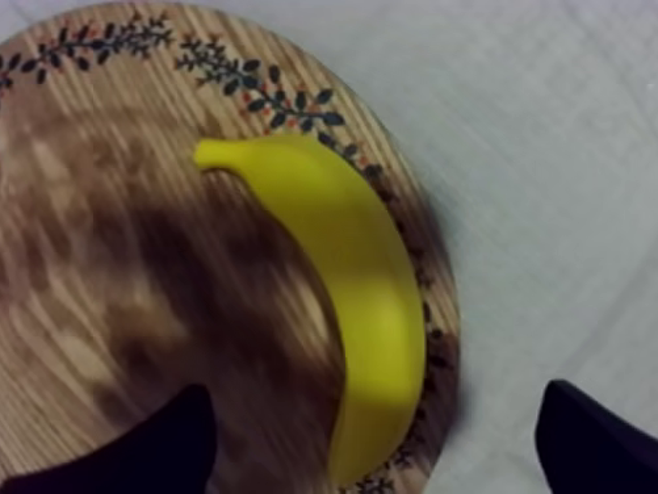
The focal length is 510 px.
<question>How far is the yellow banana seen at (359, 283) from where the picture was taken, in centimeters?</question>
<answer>20.1 cm.</answer>
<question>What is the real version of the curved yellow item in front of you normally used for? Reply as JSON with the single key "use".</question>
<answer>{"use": "eating"}</answer>
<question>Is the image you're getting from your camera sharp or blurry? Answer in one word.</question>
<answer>Blurry</answer>
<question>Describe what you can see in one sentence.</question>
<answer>A yellow banana, possibly a toy one, lies on a round wood-grain surface with a leaf-and-berry border, set on a pale cloth-like background, with two dark gripper fingers at the bottom of the view.</answer>
